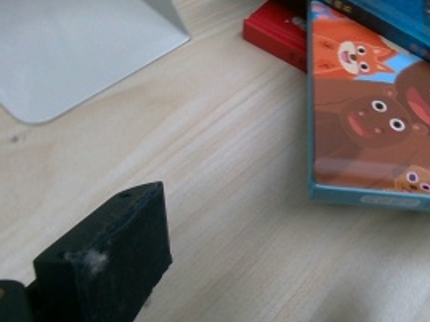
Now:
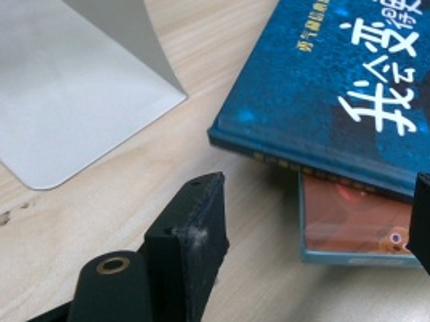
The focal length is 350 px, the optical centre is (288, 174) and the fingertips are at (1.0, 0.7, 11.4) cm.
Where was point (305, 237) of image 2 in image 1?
[314, 172]
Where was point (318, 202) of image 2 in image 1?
[329, 137]
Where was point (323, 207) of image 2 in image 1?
[334, 142]
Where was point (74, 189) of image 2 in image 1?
[67, 126]
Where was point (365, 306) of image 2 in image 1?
[374, 256]
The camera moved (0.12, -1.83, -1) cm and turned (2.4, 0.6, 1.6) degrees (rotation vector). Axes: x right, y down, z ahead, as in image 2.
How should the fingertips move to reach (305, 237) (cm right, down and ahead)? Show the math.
Same point in image 1: (314, 172)
Lens distortion: small
Without the rotation = (314, 172) rotated by (-2.4, -0.6, -1.6) degrees = (310, 186)
Shift in y = 186 - 237 = -51 px
Pixels from centre = 186 - 174 = 12 px
Depth = (focal length * move down - pixels from centre * move ahead) / shift = (350 * (-1.83) - 12 * (-1)) / (-51) = (-640.5 - (-12)) / (-51) = -628.5 / (-51) = 12.3 cm
Right of the camera = (x - centre x) * depth / focal length = (305 - 288) * 12.3 / 350 = 0.6 cm
Down from the camera = (y - centre y) * depth / focal length = (237 - 174) * 12.3 / 350 = 2.2 cm
Offset = (right, down, depth) - fingertips = (0.6, 2.2, 12.3) - (1.0, 0.7, 11.4) = (-0.4, 1.5, 0.9) cm
Would closing now pinch that exact spot? maybe
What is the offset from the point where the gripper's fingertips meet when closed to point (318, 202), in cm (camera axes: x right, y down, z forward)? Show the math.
Same point in image 1: (329, 137)
Lens distortion: small
Without the rotation = (329, 137) rotated by (-2.4, -0.6, -1.6) degrees = (324, 151)
Shift in y = 151 - 202 = -51 px
Pixels from centre = 151 - 174 = -23 px
Depth = (focal length * move down - pixels from centre * move ahead) / shift = (350 * (-1.83) - (-23) * (-1)) / (-51) = (-640.5 - 23) / (-51) = -663.5 / (-51) = 13.0 cm
Right of the camera = (x - centre x) * depth / focal length = (318 - 288) * 13.0 / 350 = 1.1 cm
Down from the camera = (y - centre y) * depth / focal length = (202 - 174) * 13.0 / 350 = 1.0 cm
Offset = (right, down, depth) - fingertips = (1.1, 1.0, 13.0) - (1.0, 0.7, 11.4) = (0.1, 0.3, 1.6) cm
Would closing now pinch that exact spot? maybe
